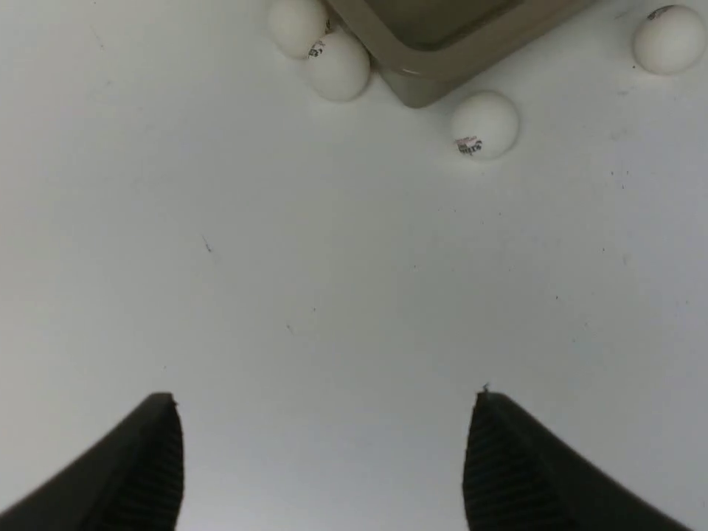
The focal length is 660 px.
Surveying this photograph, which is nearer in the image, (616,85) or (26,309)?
(26,309)

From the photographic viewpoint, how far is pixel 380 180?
422 millimetres

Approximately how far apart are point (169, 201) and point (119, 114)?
0.07 m

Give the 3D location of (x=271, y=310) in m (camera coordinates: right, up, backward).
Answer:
(-0.049, -0.027, -0.392)

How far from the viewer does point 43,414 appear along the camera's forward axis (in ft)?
1.21

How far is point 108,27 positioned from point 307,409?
30.1cm

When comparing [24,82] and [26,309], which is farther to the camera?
[24,82]

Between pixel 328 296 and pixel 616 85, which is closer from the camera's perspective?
pixel 328 296

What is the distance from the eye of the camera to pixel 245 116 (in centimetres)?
43.8

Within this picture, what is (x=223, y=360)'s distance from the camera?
38.1 cm

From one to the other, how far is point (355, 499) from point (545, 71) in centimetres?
29.5

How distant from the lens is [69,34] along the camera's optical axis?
459mm

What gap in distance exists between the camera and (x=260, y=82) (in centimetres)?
44.7

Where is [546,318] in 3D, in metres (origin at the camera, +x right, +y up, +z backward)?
(0.111, -0.031, -0.395)

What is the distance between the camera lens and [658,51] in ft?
1.40

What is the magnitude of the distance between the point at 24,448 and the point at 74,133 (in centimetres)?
20.2

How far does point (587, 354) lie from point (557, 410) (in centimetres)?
3.8

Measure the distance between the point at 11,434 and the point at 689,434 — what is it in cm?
37.6

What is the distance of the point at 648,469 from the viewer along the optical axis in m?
0.37

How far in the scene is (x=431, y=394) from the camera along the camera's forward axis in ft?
1.24

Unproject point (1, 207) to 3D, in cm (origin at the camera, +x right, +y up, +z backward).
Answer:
(-22.4, 3.7, -41.4)
